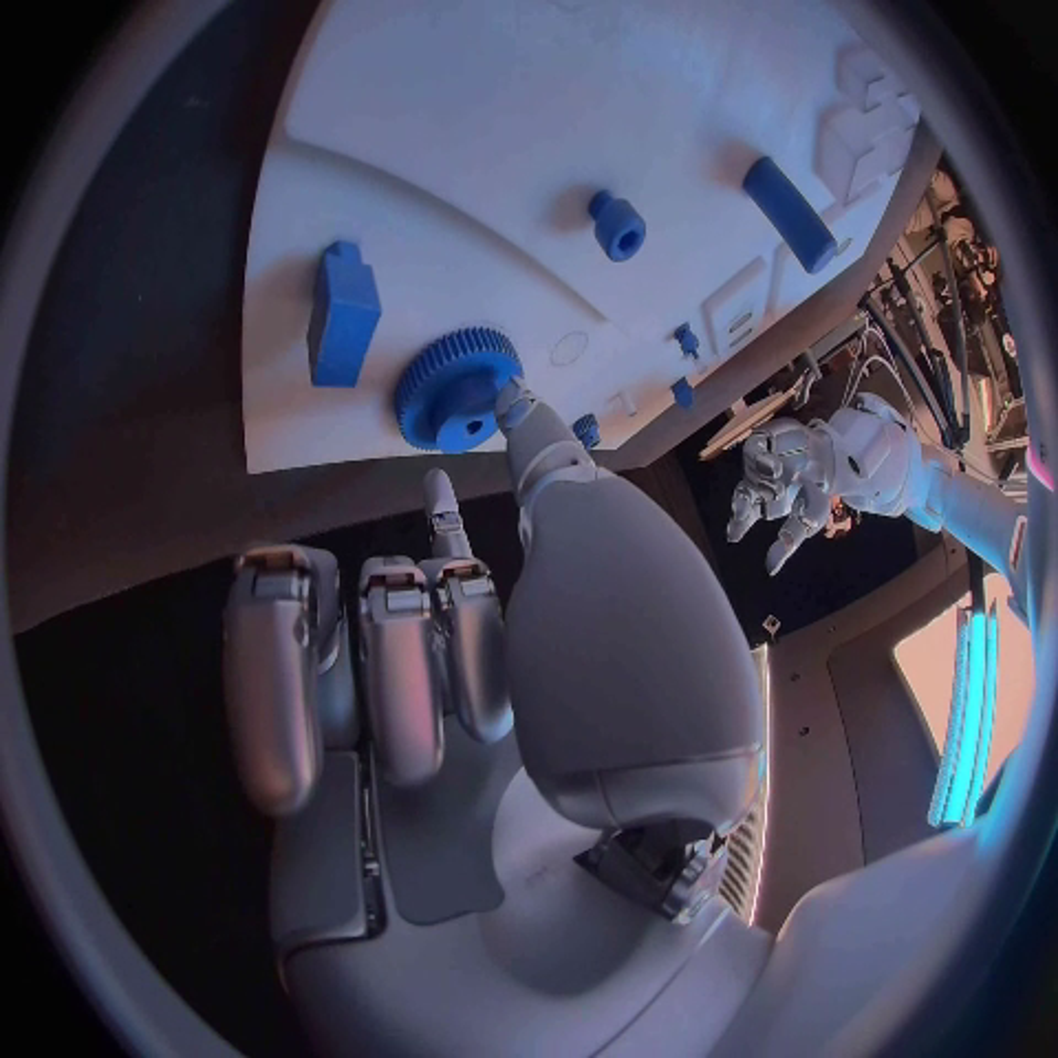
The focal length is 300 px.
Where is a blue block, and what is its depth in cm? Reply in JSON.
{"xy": [342, 309], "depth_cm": 5.0}
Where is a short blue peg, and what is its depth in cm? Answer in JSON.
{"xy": [616, 221], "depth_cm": 6.0}
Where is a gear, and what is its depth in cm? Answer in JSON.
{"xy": [457, 386], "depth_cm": 11.2}
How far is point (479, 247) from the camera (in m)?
0.077
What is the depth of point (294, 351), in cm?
7.2
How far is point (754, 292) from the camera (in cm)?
14.9
